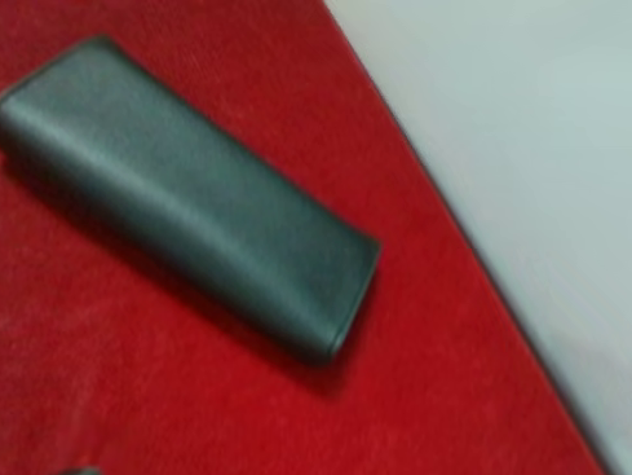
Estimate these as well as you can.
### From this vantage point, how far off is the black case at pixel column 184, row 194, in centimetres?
Approximately 34.6 cm.

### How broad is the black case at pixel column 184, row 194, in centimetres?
Approximately 6.6 cm.

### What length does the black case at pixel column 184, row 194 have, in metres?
Approximately 0.173 m.

